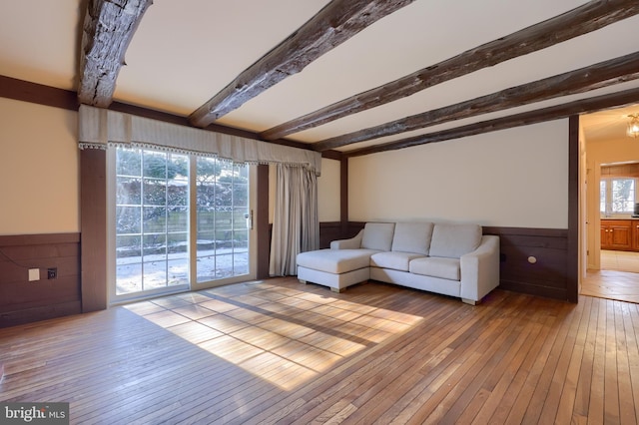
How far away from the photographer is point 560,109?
3.43 meters

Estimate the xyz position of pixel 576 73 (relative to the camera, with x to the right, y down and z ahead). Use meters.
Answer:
(2.25, -1.22, 2.62)

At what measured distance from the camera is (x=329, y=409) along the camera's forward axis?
1652 mm

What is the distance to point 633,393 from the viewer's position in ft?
5.84

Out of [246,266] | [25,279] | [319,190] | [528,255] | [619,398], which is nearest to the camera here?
[619,398]

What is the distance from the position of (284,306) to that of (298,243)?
5.67 ft

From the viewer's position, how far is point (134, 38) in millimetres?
2139

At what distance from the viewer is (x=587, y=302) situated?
3.48 meters

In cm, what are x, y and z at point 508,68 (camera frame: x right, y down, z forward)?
(162, -124, 257)

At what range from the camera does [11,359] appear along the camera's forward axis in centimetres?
218

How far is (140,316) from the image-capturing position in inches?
121

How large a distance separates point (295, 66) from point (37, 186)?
2.78 m

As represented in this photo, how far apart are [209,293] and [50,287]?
5.21ft

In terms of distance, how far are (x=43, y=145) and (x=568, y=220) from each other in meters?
5.78

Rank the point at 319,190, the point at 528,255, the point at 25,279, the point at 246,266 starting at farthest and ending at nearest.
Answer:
the point at 319,190, the point at 246,266, the point at 528,255, the point at 25,279

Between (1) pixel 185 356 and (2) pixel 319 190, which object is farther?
(2) pixel 319 190

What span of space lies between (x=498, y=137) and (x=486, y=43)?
226cm

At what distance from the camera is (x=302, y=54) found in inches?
83.6

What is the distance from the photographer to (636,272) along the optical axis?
4.98 meters

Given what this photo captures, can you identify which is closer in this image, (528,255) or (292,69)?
(292,69)

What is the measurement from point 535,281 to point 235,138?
4.43 metres

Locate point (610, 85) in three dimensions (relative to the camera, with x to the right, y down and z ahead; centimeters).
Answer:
(259, -113, 267)
